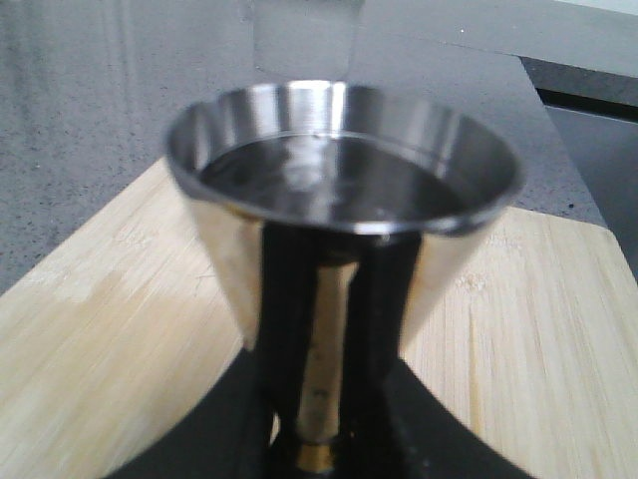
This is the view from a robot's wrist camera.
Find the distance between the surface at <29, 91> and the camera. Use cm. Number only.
39.8
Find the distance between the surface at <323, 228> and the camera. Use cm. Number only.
5.3
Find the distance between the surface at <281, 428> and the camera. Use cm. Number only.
8.6
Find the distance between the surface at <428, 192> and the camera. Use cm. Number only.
10.1
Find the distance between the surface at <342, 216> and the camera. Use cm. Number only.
10.3
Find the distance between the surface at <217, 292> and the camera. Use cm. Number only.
21.7
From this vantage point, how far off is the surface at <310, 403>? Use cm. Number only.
7.8
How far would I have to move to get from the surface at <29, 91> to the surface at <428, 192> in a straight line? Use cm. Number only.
40.4
